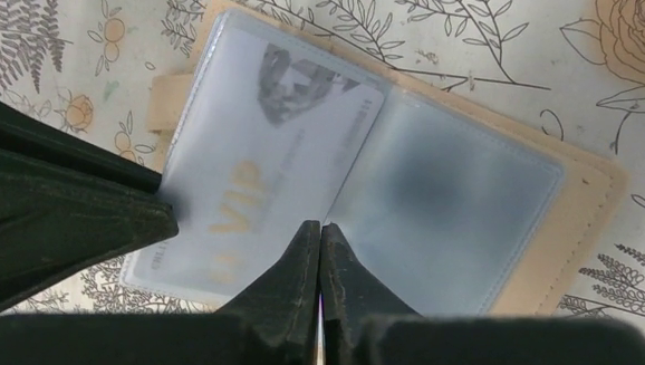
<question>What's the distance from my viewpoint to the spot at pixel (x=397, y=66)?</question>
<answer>Around 16.4 centimeters.</answer>
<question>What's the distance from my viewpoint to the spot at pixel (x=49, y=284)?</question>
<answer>Around 13.6 centimeters.</answer>
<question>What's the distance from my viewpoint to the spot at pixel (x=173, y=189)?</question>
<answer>Around 14.8 centimeters.</answer>
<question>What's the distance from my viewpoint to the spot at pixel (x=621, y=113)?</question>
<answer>Around 13.7 centimeters.</answer>
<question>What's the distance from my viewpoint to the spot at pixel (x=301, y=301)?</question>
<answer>Around 8.5 centimeters.</answer>
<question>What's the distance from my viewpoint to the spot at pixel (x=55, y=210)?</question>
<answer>Around 12.5 centimeters.</answer>
